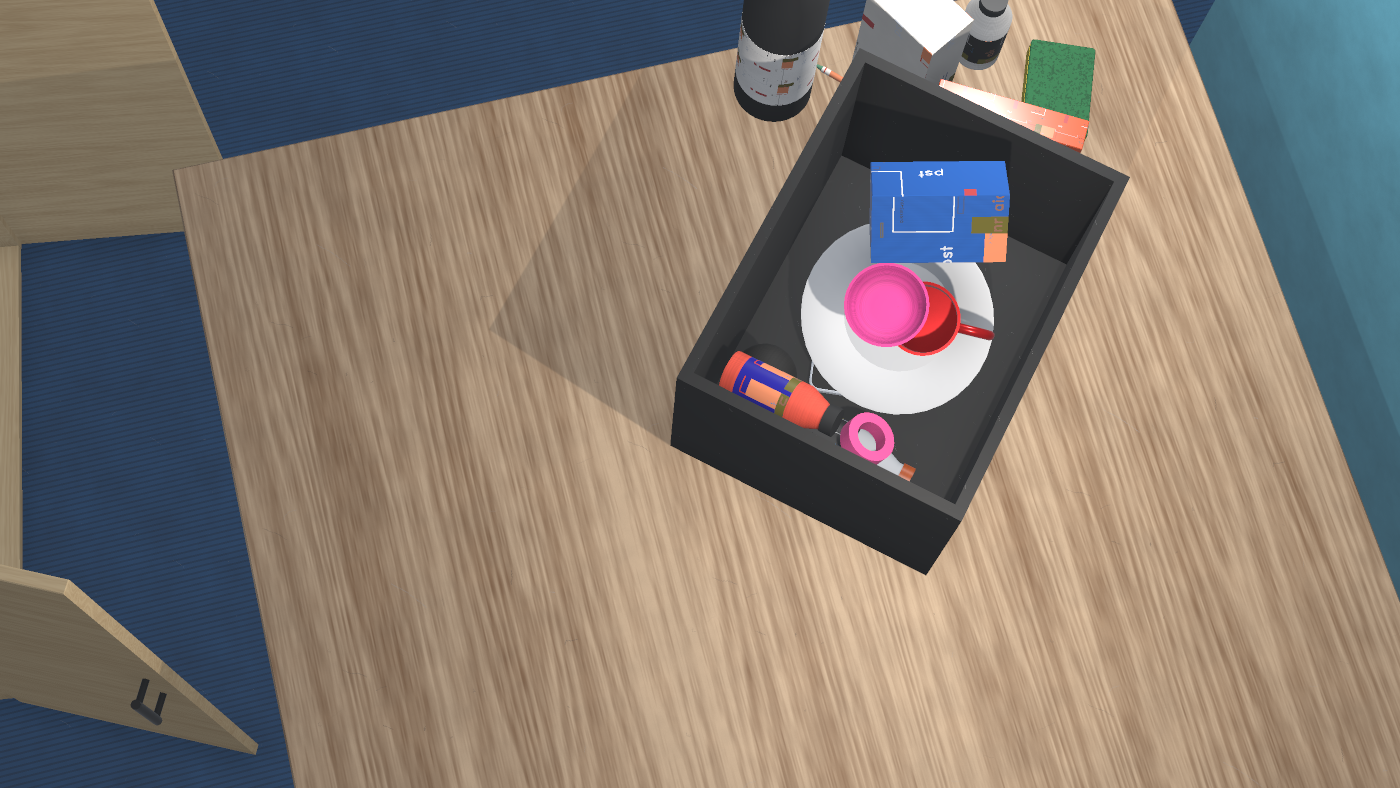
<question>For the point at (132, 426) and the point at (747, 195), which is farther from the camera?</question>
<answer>The point at (132, 426)</answer>
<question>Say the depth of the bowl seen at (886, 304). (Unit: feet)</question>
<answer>6 ft</answer>
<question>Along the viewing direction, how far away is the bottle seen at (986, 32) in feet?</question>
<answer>7 ft</answer>
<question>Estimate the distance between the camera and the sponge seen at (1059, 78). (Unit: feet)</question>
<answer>7 ft</answer>
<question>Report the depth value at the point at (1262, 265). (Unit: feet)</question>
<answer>7 ft</answer>
